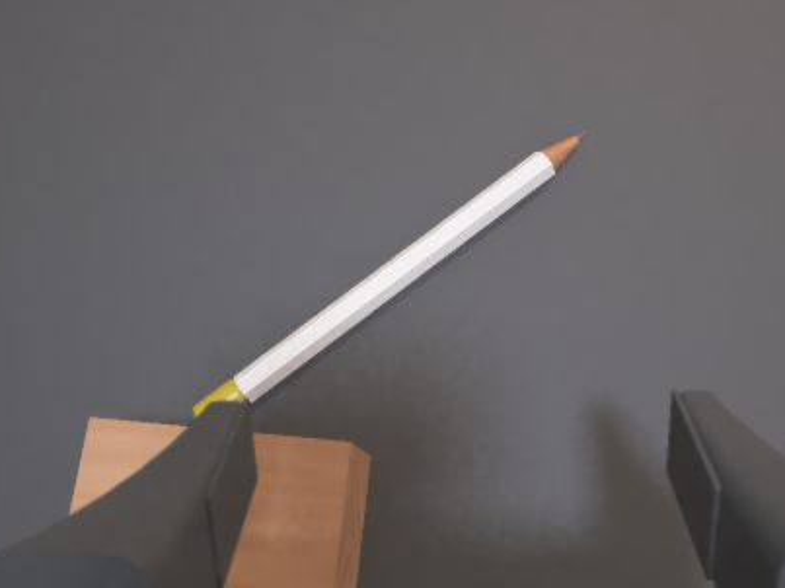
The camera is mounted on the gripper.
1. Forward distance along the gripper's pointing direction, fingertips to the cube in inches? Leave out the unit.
1.0
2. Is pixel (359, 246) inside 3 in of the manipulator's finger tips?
nope
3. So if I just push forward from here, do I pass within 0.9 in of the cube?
nope
